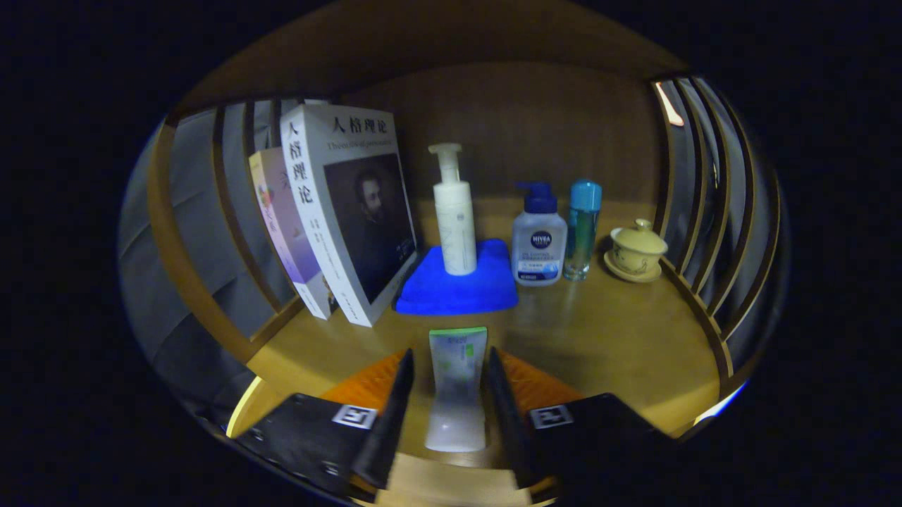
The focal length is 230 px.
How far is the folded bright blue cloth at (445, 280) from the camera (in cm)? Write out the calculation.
Physical size ≈ 12.5 cm
Opposite edges: (404, 286), (511, 273)
Apparent size = √((511 − 404)² + (286 − 273)²) = 108 px
Distance from the camera = focal length × physical size ÷ apparent size = 230 × 12.5 ÷ 108 = 26.6 cm
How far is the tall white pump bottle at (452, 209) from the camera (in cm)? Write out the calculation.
Physical size ≈ 4.2 cm
Opposite edges: (436, 211), (472, 207)
Apparent size = √((472 − 436)² + (211 − 207)²) = 36 px
Distance from the camera = focal length × physical size ÷ apparent size = 230 × 4.2 ÷ 36 = 26.8 cm
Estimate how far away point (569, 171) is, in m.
0.278
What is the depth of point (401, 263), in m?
0.301
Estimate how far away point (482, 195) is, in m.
0.330
